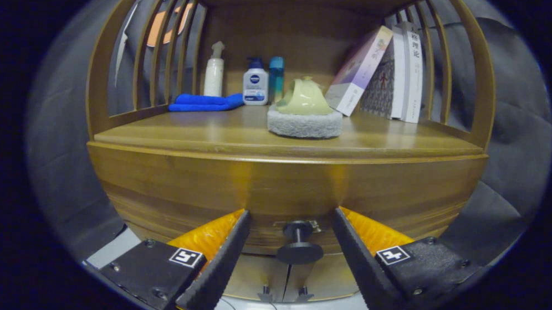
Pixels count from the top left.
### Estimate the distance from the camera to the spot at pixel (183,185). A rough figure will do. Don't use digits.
Fourteen centimetres.

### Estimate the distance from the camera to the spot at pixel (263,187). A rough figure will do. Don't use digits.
Thirteen centimetres.

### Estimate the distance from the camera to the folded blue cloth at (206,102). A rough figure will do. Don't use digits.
Thirty-two centimetres.

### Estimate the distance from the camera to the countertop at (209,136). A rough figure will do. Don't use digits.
Fifteen centimetres.

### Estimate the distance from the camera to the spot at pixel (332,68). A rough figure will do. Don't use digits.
Forty centimetres.

